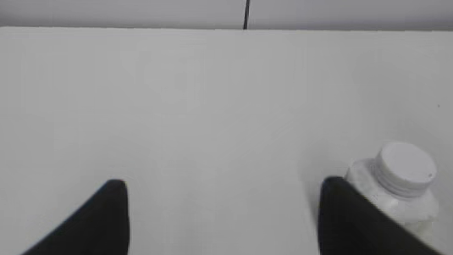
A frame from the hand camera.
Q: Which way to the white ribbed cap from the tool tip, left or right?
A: right
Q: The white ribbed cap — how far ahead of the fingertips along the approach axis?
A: 13.2 cm
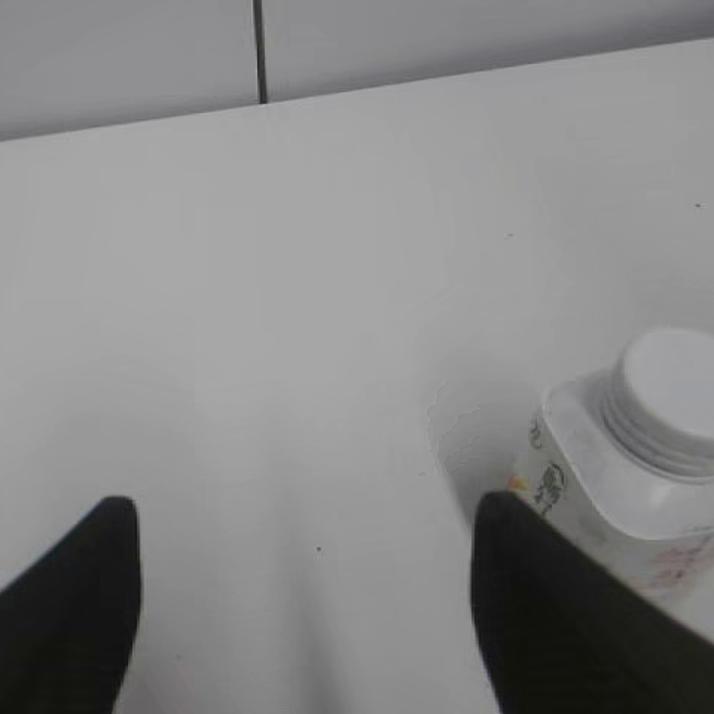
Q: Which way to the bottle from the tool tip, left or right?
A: right
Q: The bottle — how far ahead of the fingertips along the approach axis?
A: 5.7 cm
